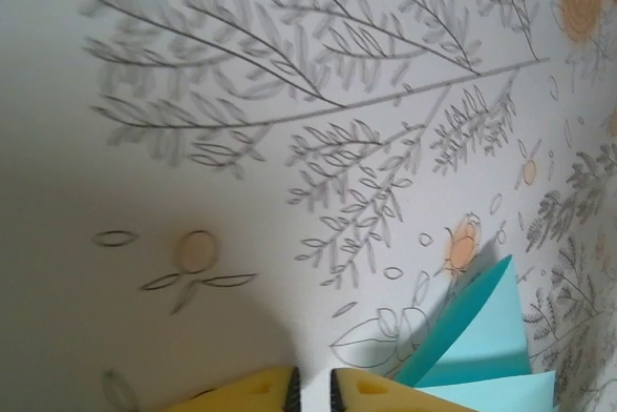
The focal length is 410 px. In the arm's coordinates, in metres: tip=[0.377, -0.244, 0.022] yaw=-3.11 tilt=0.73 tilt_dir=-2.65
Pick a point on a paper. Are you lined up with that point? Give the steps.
Paper: at (487, 341)
Spot straight below the gripper: (302, 378)
Gap right in the picture: about 0.078 m
Gap up in the picture: about -0.011 m, ignoring height (the point only appears above the landing spot because of the viewpoint)
Picture right, in the arm's axes = (cos(yaw), sin(yaw)) = (cos(-3.11), sin(-3.11)) = (-1.000, -0.032)
Picture up, in the arm's axes = (-sin(yaw), cos(yaw)) = (0.032, -1.000)
Move = gap right * picture right + gap up * picture up = 0.078 * (-1.000, -0.032) + (-0.011) * (0.032, -1.000) = (-0.078, 0.009) m
Goal = tip + move = (0.377, -0.244) + (-0.078, 0.009) = (0.299, -0.235) m
Length of the move = sqrt((-0.078)^2 + 0.009^2) = 0.079 m
Lined up (within 0.02 m)? 0.079 >= 0.02, so no
